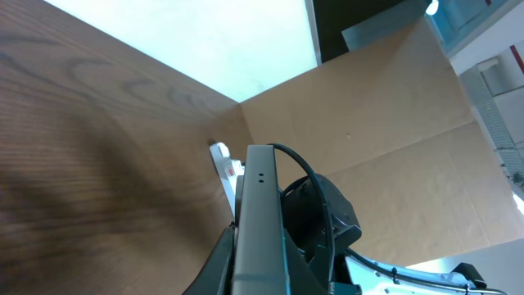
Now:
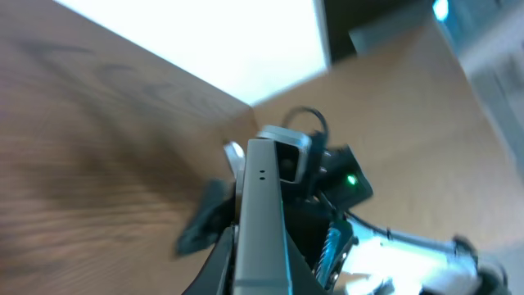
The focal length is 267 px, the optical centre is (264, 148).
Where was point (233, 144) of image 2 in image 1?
[220, 145]
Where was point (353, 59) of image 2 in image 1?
[344, 56]
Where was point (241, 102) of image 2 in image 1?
[229, 99]
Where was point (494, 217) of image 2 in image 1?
[481, 218]
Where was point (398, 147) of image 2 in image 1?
[388, 146]
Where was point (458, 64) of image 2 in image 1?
[449, 63]
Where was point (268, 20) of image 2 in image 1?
[255, 15]
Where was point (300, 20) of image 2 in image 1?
[289, 15]
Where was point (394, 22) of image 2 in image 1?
[385, 19]
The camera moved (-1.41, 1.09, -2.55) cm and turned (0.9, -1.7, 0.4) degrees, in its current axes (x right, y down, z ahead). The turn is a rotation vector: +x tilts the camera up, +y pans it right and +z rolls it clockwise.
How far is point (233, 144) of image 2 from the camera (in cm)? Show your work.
Same point in image 1: (220, 145)
Lens distortion: small
With the camera's turn undone = (220, 145) rotated by (-0.9, 1.7, -0.4) degrees = (228, 149)
Disparity in x = 228 - 233 = -5 px, too small to triangulate
Depth ≈ 73.7 cm
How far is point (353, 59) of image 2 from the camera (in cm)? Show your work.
Same point in image 1: (344, 56)
Lens distortion: small
With the camera's turn undone = (344, 56) rotated by (-0.9, 1.7, -0.4) degrees = (352, 59)
Disparity in x = 352 - 353 = -1 px, too small to triangulate
Depth ≈ 106.7 cm
